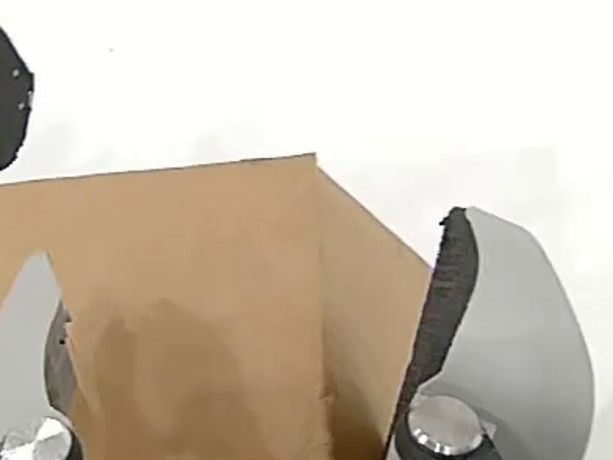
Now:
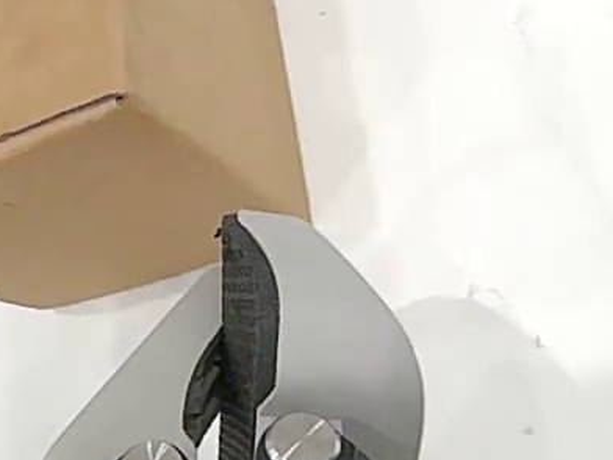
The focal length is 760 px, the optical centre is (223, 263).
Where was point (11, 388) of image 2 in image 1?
out of view
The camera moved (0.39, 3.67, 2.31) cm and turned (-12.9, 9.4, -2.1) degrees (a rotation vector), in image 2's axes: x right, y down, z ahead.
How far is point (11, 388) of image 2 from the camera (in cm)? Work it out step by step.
In image 1: out of view, so can't triangulate
Estimated depth ≈ 21.0 cm
